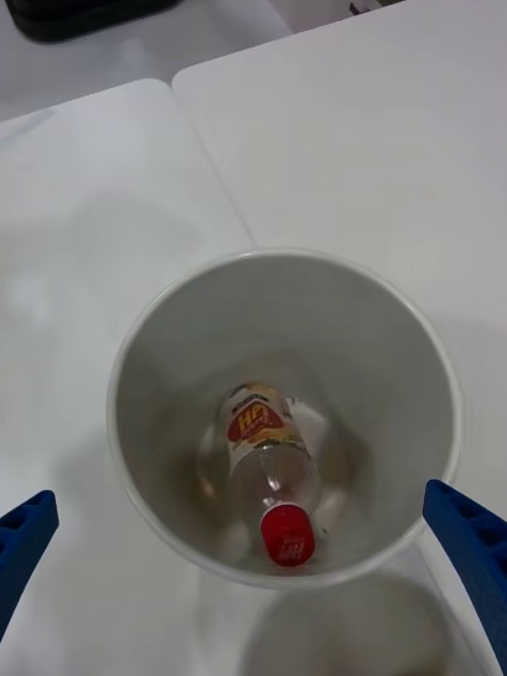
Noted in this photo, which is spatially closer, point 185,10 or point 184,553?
point 184,553

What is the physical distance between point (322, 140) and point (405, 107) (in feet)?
0.47

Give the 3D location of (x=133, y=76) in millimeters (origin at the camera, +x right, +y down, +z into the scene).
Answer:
(-472, -1024, 1929)

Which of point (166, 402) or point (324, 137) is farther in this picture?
point (324, 137)

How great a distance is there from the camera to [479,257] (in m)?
0.61

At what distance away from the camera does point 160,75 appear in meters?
1.94

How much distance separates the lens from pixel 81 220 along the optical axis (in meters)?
0.63

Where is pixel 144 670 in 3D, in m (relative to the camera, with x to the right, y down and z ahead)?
(-0.095, 0.290, 0.405)

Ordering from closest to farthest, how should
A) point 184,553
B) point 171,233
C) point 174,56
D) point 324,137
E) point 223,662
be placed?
point 184,553
point 223,662
point 171,233
point 324,137
point 174,56

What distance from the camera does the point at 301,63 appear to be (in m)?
0.77

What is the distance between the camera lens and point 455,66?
77.1cm

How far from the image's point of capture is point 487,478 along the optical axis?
48.6 cm

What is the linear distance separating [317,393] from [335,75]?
0.54m

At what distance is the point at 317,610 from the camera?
42.9 centimetres

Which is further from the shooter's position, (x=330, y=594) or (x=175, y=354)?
(x=330, y=594)

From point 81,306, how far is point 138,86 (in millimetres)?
381

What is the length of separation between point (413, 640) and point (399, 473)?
19.5 cm

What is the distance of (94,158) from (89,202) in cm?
7.9

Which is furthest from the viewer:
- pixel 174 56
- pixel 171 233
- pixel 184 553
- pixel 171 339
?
pixel 174 56

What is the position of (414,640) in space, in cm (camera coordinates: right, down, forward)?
(14.3, 26.9, 42.1)

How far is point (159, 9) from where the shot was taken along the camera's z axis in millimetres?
2128

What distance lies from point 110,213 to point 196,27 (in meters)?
1.85

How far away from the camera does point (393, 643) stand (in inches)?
16.49
